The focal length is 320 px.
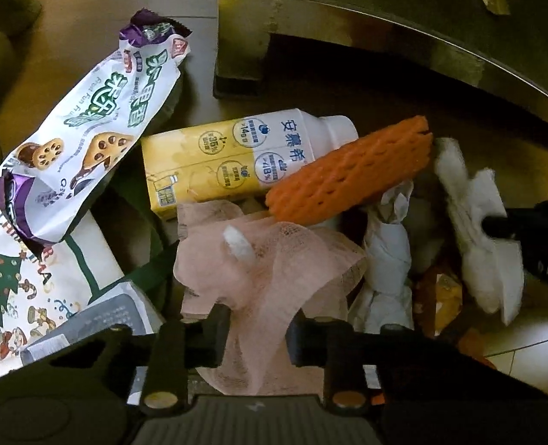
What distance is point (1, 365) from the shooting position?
164 mm

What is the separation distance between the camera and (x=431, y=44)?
14.2 cm

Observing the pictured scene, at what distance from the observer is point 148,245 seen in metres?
0.204

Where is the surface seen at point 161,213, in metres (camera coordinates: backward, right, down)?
(-0.168, -0.061, -0.005)

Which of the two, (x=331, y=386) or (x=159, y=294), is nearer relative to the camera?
(x=331, y=386)

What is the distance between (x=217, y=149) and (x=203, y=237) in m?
0.051

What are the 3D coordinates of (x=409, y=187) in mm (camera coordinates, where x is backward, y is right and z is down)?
(-178, 80, -21)

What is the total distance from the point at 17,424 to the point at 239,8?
7.04 inches

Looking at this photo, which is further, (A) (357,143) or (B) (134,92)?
(B) (134,92)

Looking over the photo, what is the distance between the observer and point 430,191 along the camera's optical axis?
9.36 inches

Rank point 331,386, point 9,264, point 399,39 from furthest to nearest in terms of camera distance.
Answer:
point 9,264 → point 399,39 → point 331,386

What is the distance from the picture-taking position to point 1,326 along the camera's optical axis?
0.174 meters

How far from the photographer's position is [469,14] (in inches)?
5.61

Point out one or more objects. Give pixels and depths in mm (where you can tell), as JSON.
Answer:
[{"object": "yellow milk bottle", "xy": [233, 157], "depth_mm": 169}, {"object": "orange foam net", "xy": [353, 170]}, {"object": "Christmas-print bag", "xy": [14, 291], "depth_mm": 179}, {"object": "cookie wrapper", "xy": [86, 131], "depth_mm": 171}, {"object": "pink foam net", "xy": [271, 260]}]

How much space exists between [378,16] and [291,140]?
8.4 centimetres

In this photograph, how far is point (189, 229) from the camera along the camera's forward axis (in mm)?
153

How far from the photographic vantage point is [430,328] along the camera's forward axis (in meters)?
0.205

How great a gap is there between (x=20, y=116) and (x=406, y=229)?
0.328m
